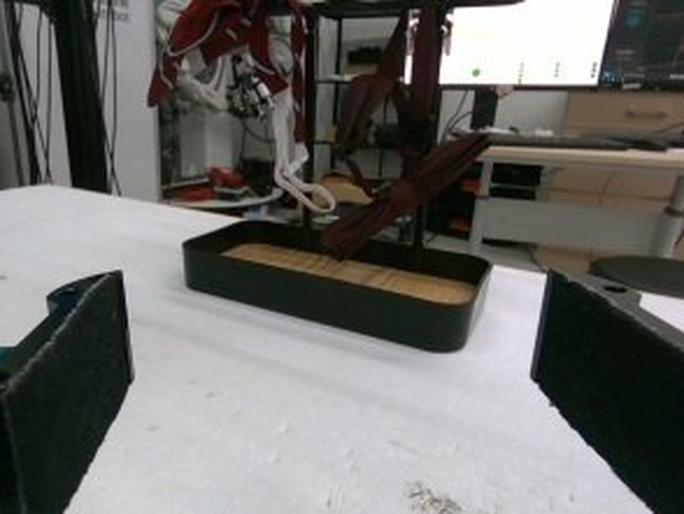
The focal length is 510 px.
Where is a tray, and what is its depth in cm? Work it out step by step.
Location: (333, 294)
Edge pixels: (185, 257), (476, 307)
Size in the image = sqrt((476 - 185)^2 + (307 - 257)^2) = 295 px
Real size ≈ 18.6 cm
Depth = focal length * real size / size in the image = 510 * 18.6 / 295 = 32.2 cm
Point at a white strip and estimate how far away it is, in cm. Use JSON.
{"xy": [282, 143], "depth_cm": 35.2}
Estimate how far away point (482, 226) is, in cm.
176.9
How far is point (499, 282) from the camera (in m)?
0.378
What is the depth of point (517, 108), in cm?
245.2
